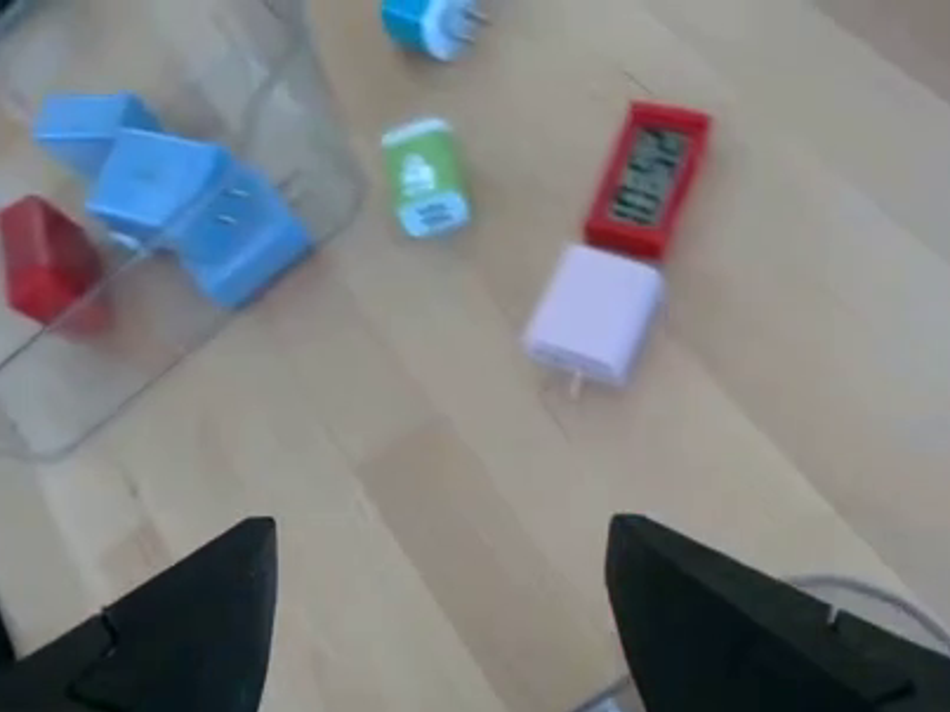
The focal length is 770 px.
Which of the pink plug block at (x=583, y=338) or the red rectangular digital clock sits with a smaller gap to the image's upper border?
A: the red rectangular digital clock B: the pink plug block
A
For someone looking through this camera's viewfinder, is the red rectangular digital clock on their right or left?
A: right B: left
A
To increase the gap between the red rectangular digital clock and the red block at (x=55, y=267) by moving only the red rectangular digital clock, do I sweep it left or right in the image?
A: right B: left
A
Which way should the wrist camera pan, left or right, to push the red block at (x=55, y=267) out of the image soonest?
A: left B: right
B
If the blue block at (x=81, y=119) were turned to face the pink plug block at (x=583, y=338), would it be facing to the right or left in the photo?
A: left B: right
B
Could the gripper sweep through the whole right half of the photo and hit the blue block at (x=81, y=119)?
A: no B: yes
A
